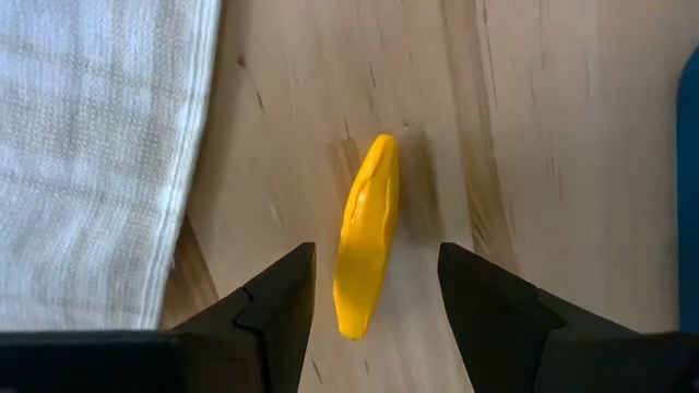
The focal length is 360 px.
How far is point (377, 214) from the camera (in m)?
0.103
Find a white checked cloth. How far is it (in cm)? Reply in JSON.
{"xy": [107, 59], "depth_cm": 9.6}
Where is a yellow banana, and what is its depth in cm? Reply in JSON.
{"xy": [367, 230], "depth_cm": 10.4}
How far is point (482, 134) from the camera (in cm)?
10.9
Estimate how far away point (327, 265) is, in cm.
11.8
